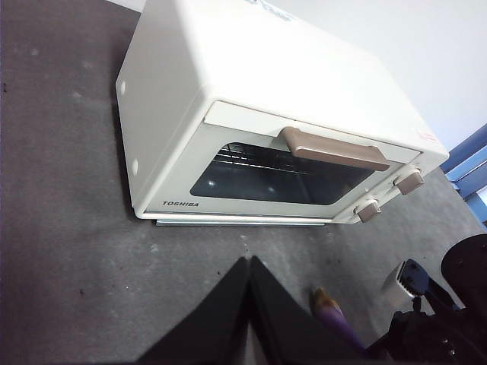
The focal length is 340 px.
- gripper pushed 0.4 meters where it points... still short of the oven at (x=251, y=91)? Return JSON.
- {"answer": false}
